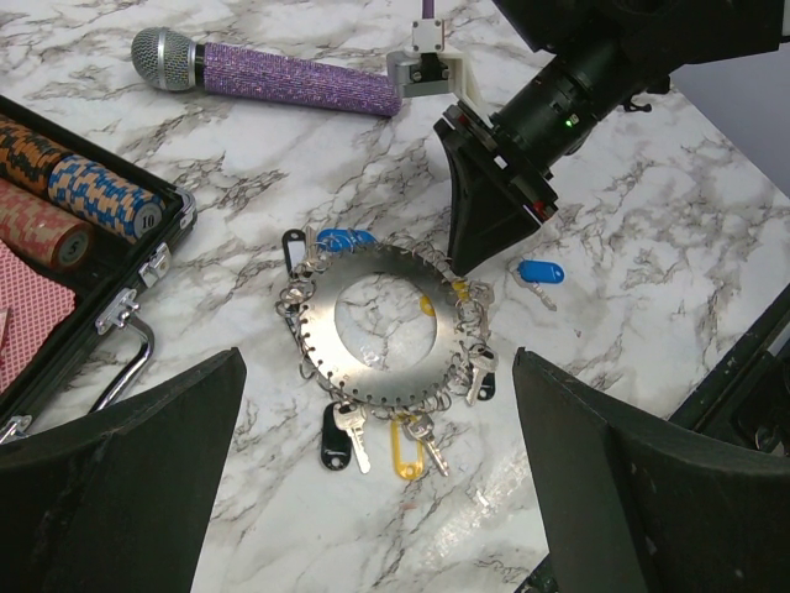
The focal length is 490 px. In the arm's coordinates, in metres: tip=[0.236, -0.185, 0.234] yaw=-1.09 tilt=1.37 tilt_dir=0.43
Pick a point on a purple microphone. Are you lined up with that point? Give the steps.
Purple microphone: at (170, 62)
Going straight down, the gripper lands at: (313, 470)
Error right in the image ≈ -0.150 m
Error up in the image ≈ 0.315 m
Image right, in the arm's axes = (cos(yaw), sin(yaw)) = (cos(-1.09), sin(-1.09)) = (0.462, -0.887)
Image up, in the arm's axes = (-sin(yaw), cos(yaw)) = (0.887, 0.462)
Move = error right × image right + error up × image up = -0.150 × (0.462, -0.887) + 0.315 × (0.887, 0.462) = (0.210, 0.279) m
New position = tip + move = (0.236, -0.185) + (0.210, 0.279) = (0.446, 0.094) m
Distance to move = √(0.210² + 0.279²) = 0.349 m
Lined up (within 0.02 m)? 0.349 ≥ 0.02, so no
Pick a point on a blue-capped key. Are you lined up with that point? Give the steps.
Blue-capped key: at (547, 272)
Going straight down, the gripper lands at: (313, 470)
Error right in the image ≈ 0.204 m
Error up in the image ≈ 0.185 m
Image right, in the arm's axes = (cos(yaw), sin(yaw)) = (cos(-1.09), sin(-1.09)) = (0.462, -0.887)
Image up, in the arm's axes = (-sin(yaw), cos(yaw)) = (0.887, 0.462)
Move = error right × image right + error up × image up = 0.204 × (0.462, -0.887) + 0.185 × (0.887, 0.462) = (0.258, -0.095) m
New position = tip + move = (0.236, -0.185) + (0.258, -0.095) = (0.494, -0.280) m
Distance to move = √(0.258² + (-0.095)²) = 0.275 m
Lined up (within 0.02 m)? 0.275 ≥ 0.02, so no
